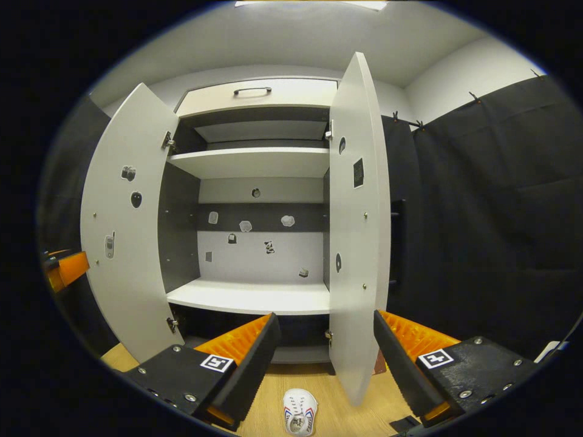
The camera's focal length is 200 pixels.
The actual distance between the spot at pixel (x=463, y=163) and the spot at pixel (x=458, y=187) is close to 15 cm.
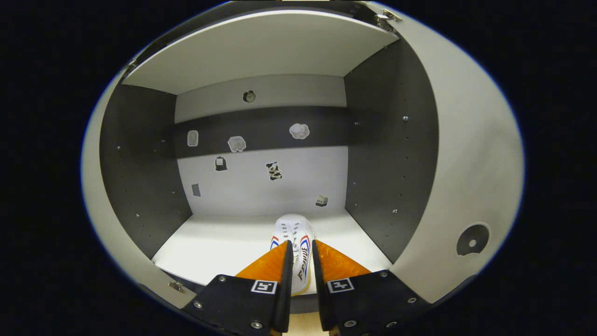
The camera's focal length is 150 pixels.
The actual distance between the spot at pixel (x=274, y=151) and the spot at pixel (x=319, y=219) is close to 17 cm.
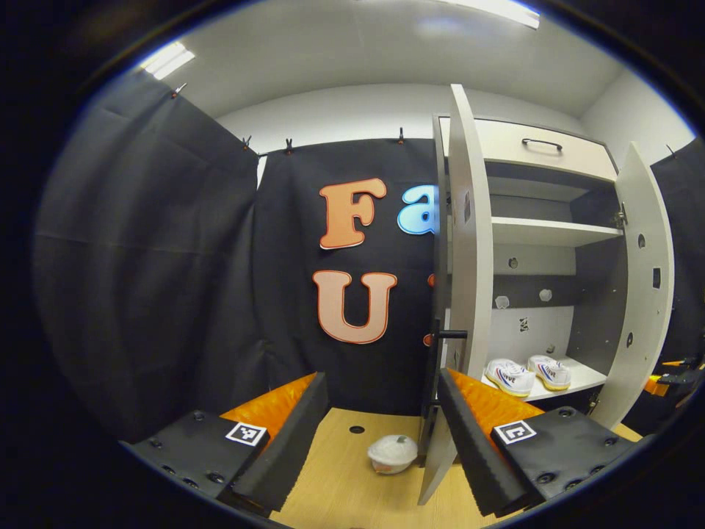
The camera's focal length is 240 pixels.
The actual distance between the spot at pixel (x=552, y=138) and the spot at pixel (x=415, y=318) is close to 82 cm.
